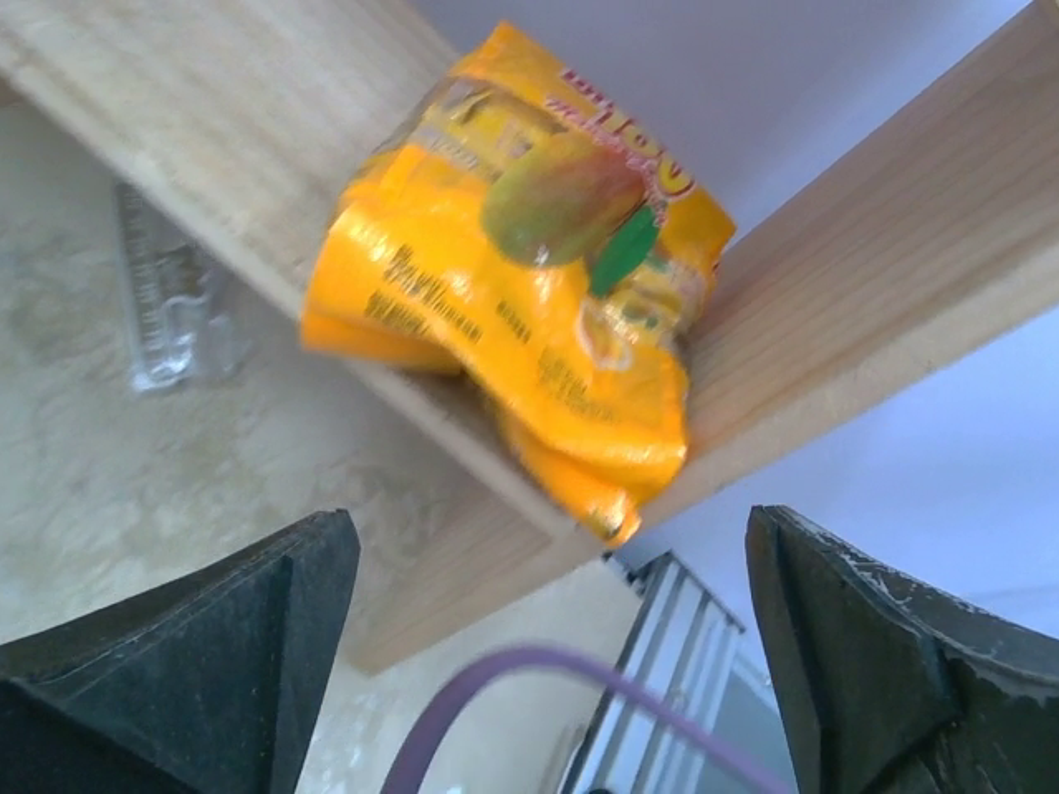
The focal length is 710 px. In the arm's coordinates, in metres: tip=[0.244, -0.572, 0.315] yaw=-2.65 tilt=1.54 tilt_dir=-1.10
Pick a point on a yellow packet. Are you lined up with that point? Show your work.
Yellow packet: pixel (493, 202)
Where the gripper would land if it went straight down: (195, 782)
Gap right in the image ≈ -0.020 m, ignoring height (the point only appears right of the landing spot because of the viewpoint)
Gap up in the image ≈ 0.104 m
Image right, in the arm's axes = (cos(yaw), sin(yaw)) = (cos(-2.65), sin(-2.65)) = (-0.882, -0.472)
Image up, in the arm's axes = (-sin(yaw), cos(yaw)) = (0.472, -0.882)
Move = gap right · image right + gap up · image up = -0.020 · (-0.882, -0.472) + 0.104 · (0.472, -0.882) = (0.067, -0.082) m
New position = tip + move = (0.244, -0.572) + (0.067, -0.082) = (0.311, -0.654) m
Distance to move = √(0.067² + (-0.082)²) = 0.106 m
Lined up (within 0.02 m)? 0.106 ≥ 0.02, so no
